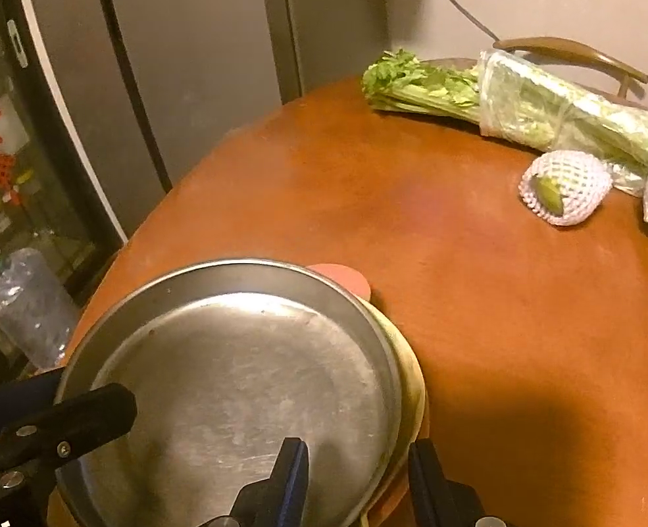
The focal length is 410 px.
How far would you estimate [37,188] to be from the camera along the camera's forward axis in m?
1.318

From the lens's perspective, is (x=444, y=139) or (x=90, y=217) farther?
(x=90, y=217)

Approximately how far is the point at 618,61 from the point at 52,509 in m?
1.447

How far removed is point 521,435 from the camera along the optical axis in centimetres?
15.2

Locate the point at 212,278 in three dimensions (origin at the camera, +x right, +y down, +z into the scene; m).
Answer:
(-0.051, 0.006, 0.181)

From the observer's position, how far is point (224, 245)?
0.277m

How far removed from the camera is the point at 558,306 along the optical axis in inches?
7.99

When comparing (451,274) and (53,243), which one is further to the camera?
(53,243)

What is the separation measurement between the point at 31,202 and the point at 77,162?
0.254 meters

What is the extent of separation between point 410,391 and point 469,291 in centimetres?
10.4

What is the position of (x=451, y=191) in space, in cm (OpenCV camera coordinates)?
(9.4, -5.7, 29.4)

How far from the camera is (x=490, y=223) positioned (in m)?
0.262

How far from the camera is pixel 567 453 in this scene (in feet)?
0.464

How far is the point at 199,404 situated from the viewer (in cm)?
15.2

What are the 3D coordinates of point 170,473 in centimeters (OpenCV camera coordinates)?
(-6.1, 7.7, 13.3)

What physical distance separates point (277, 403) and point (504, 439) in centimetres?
10.0

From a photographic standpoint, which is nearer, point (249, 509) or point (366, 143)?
point (249, 509)

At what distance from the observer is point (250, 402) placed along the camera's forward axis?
0.151m

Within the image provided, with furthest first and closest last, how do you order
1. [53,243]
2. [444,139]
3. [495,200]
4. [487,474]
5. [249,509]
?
[53,243] > [444,139] > [495,200] > [487,474] > [249,509]

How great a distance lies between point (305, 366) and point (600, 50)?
1.351 metres

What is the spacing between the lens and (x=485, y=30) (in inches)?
42.30

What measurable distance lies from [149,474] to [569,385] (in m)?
0.195

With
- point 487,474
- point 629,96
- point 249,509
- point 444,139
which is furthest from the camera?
point 629,96
